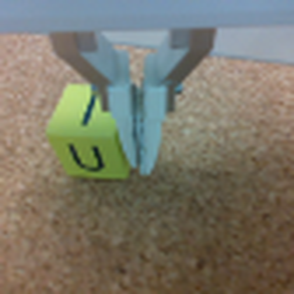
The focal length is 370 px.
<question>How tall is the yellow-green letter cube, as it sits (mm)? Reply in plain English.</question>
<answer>It's 39 mm tall.</answer>
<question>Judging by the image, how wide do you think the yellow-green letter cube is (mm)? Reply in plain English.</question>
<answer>31 mm</answer>
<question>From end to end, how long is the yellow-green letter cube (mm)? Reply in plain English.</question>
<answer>Best guess, 48 mm.</answer>
